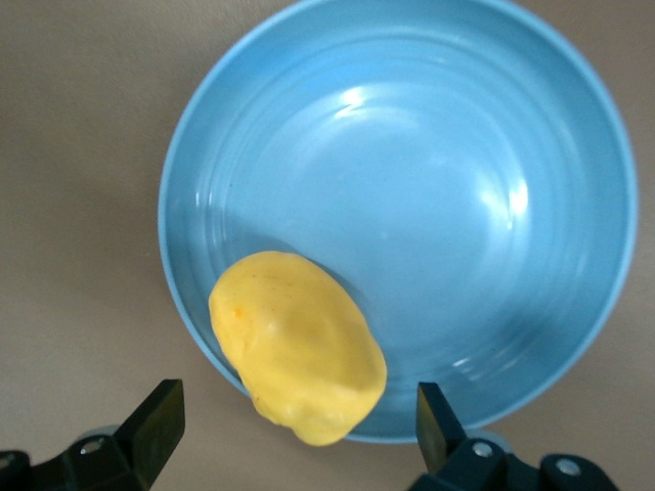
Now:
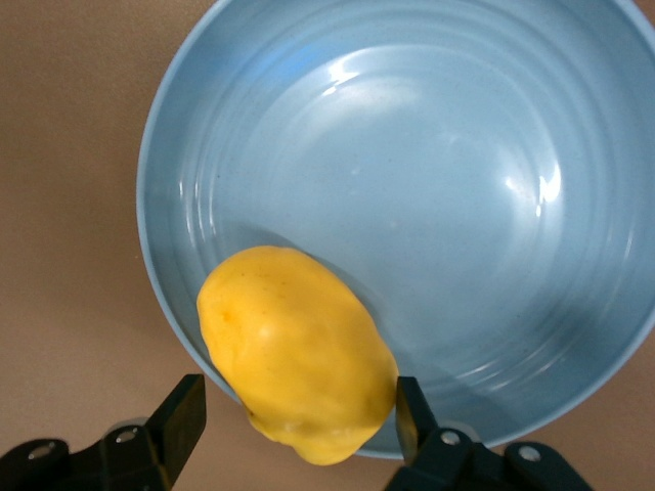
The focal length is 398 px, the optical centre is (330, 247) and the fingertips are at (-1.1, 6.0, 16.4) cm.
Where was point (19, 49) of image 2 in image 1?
[50, 59]
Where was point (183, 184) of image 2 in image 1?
[199, 191]
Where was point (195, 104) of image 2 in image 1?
[216, 121]
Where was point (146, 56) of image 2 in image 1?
[170, 74]
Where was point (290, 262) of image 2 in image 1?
[295, 266]
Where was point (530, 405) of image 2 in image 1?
[496, 396]
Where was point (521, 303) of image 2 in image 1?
[492, 308]
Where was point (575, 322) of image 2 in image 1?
[536, 326]
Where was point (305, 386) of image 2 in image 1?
[306, 375]
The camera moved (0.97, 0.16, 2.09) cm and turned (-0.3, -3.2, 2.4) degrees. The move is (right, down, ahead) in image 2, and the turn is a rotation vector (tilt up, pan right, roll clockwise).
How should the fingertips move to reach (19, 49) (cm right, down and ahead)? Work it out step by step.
Match in image 1: (50, 59)
Lens distortion: small
Corrected for the turn = (50, 59) rotated by (0.3, 3.2, -2.4) degrees = (74, 74)
Shift in x = 74 - 19 = 55 px
Pixels from centre = 74 - 330 = -256 px
Depth = (focal length × move right - pixels from centre × move ahead) / shift = (398 × 0.97 - (-256) × 2.09) / 55 = (386.06 - (-535.04)) / 55 = 921.1 / 55 = 16.7 cm
Right of the camera ≈ -13.2 cm
Down from the camera ≈ -8.4 cm
Offset = (right, down, depth) - fingertips = (-13.2, -8.4, 16.7) - (-1.1, 6.0, 16.4) = (-12.1, -14.4, 0.3) cm
Between the fingers? no
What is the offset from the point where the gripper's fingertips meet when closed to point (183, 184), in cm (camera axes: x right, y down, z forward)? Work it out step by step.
Match in image 1: (199, 191)
Lens distortion: small
Corrected for the turn = (199, 191) rotated by (0.3, 3.2, -2.4) degrees = (221, 195)
Shift in x = 221 - 183 = 38 px
Pixels from centre = 221 - 330 = -109 px
Depth = (focal length × move right - pixels from centre × move ahead) / shift = (398 × 0.97 - (-109) × 2.09) / 38 = (386.06 - (-227.81)) / 38 = 613.87 / 38 = 16.2 cm
Right of the camera = (x - centre x) × depth / focal length = (183 - 330) × 16.2 / 398 = -6.0 cm
Down from the camera = (y - centre y) × depth / focal length = (184 - 247) × 16.2 / 398 = -2.6 cm
Offset = (right, down, depth) - fingertips = (-6.0, -2.6, 16.2) - (-1.1, 6.0, 16.4) = (-4.9, -8.6, -0.2) cm
Between the fingers? no
